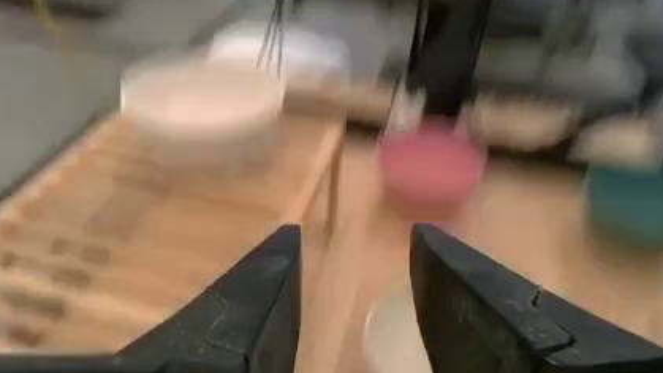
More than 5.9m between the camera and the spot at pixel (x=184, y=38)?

No

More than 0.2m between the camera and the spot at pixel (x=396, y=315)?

Yes

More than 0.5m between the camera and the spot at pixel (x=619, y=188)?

Yes

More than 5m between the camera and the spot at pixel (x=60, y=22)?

No

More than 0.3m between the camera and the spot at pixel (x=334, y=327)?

Yes

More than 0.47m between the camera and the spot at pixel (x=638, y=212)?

Yes

